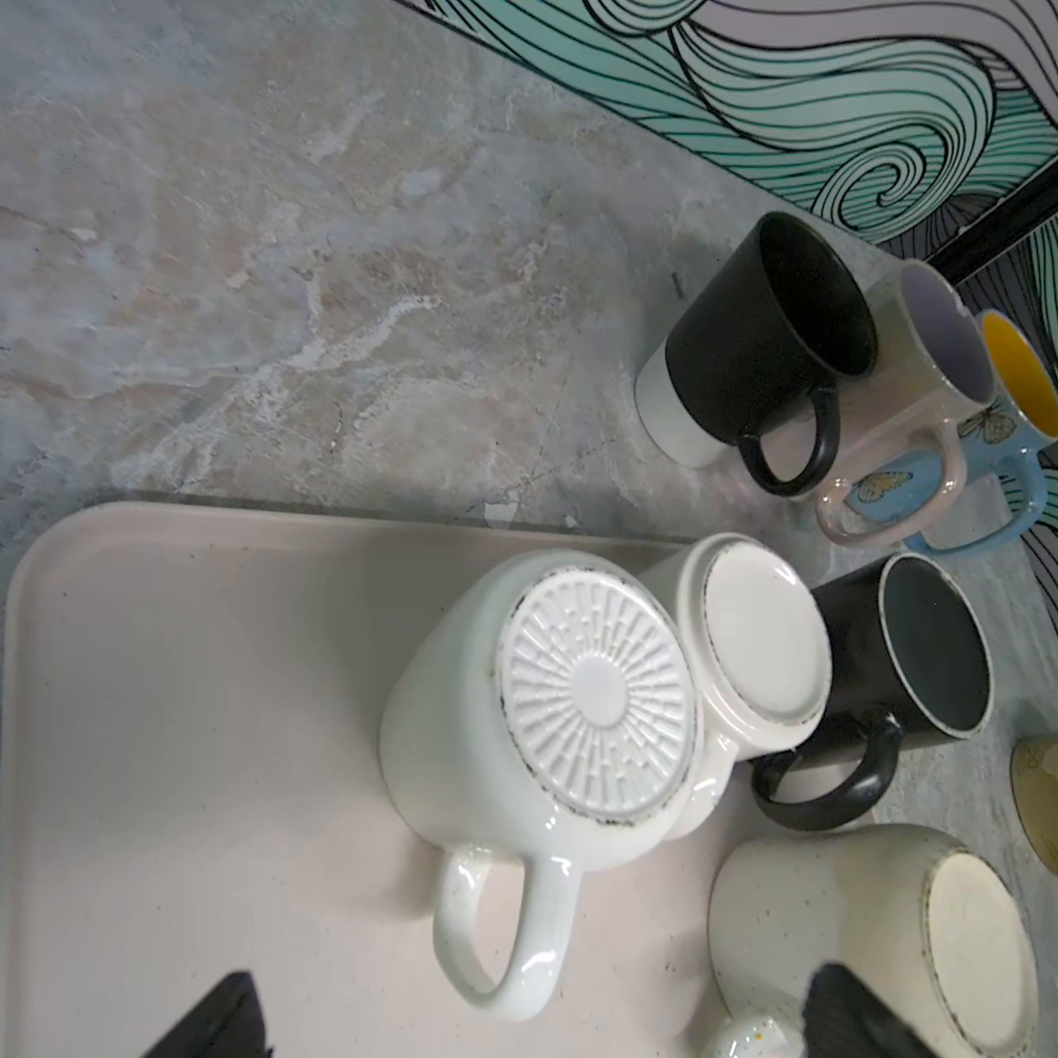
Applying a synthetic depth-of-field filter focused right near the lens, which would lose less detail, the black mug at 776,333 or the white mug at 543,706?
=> the white mug
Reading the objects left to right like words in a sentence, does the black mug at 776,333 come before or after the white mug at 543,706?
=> after
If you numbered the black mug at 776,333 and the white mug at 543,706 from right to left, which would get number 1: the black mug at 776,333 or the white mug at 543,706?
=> the black mug
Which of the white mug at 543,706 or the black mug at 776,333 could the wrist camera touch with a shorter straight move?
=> the white mug
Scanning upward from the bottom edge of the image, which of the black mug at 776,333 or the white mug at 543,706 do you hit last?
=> the black mug
